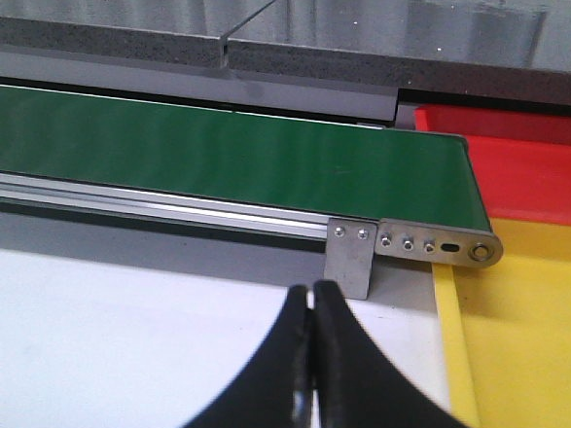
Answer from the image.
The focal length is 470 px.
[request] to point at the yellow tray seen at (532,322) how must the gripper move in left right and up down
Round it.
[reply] right 15 cm and down 13 cm
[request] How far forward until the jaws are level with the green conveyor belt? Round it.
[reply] approximately 26 cm
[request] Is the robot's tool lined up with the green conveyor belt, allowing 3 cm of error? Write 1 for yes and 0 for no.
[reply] 0
